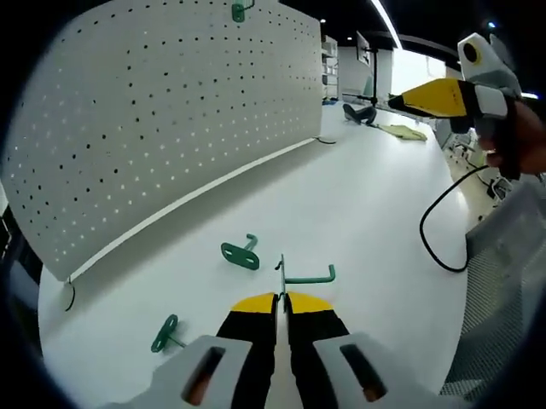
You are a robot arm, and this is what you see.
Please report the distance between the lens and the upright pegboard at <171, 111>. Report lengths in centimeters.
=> 19.2
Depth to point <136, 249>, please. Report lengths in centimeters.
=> 19.4
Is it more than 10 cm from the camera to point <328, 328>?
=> no
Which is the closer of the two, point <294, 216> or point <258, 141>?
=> point <294, 216>
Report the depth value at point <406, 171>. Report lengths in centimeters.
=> 33.8
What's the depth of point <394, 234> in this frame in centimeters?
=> 19.9
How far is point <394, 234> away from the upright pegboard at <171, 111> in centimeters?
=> 34.6
